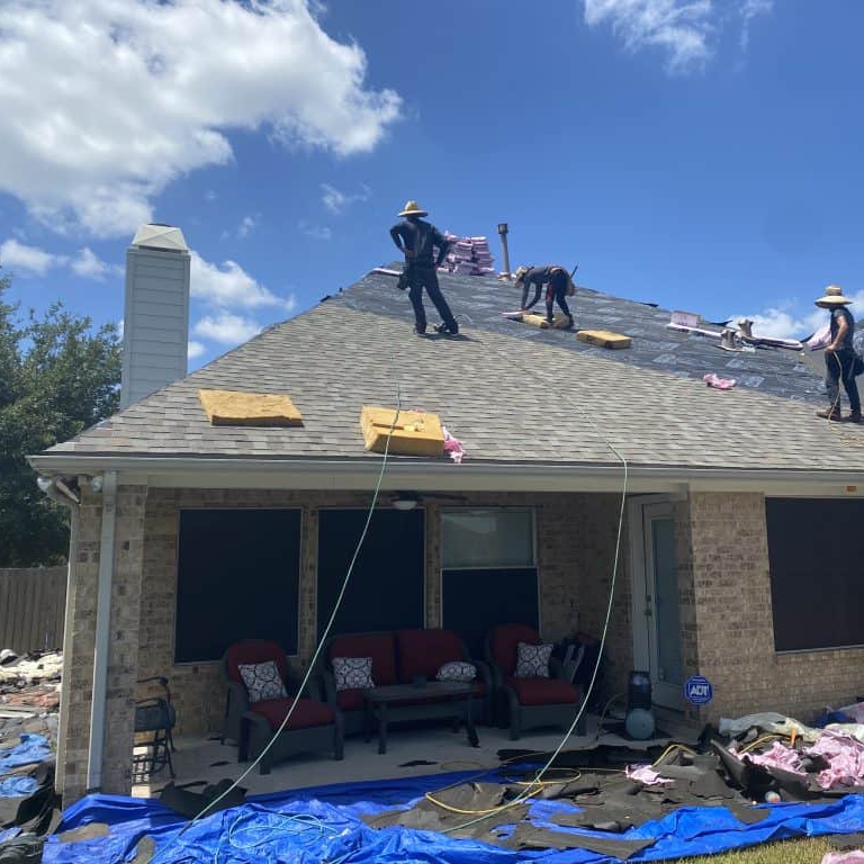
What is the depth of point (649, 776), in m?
6.75
